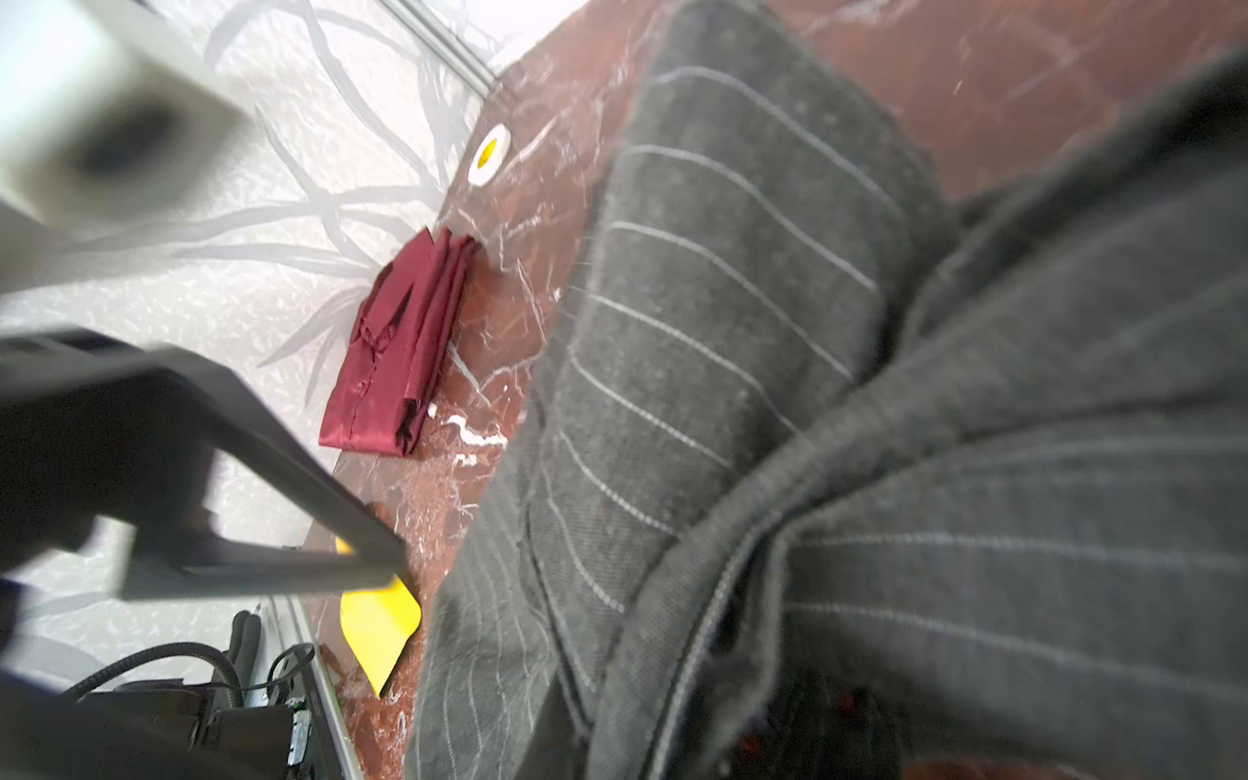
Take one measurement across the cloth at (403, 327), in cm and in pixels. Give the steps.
Actual span ≈ 23.4 cm
Opposite edges: (362, 451), (433, 238)
Span in pixels = √((433 − 362)² + (451 − 238)²) = 225 px
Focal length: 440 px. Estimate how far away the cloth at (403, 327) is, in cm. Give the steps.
Distance = focal length × actual span / span in pixels = 440 × 23.4 / 225 = 45.8 cm
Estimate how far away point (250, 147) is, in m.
0.554
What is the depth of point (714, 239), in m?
0.081
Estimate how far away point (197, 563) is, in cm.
12.8
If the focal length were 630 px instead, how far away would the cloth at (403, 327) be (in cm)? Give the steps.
Distance = focal length × actual span / span in pixels = 630 × 23.4 / 225 = 65.5 cm
